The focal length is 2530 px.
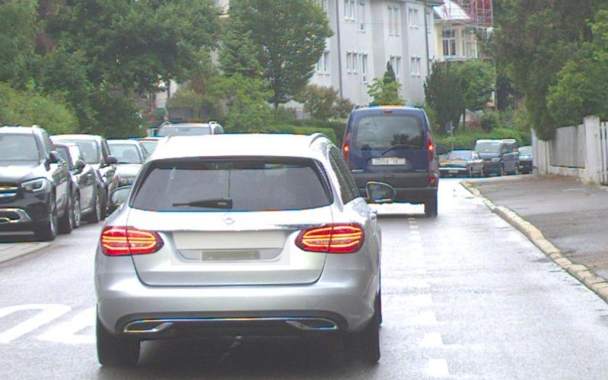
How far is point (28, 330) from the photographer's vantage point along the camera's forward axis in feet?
60.4

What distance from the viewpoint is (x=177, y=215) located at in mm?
14690

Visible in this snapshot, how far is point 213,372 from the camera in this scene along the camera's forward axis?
15084 millimetres

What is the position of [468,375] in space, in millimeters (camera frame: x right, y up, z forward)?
(957, -1076, 14742)

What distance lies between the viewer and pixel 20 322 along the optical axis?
19.0 m

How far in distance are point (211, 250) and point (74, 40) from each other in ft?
190

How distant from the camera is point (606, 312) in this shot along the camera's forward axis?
1982cm

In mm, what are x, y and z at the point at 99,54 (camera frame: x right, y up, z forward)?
(-5803, 3819, 71979)

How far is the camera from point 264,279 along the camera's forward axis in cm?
1467

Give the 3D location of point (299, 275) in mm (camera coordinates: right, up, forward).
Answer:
(-24, -490, 14663)

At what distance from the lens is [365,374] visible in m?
14.7

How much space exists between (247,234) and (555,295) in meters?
6.63

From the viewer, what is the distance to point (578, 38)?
2378 inches

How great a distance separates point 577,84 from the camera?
59.7m

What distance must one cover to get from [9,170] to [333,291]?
20.7m
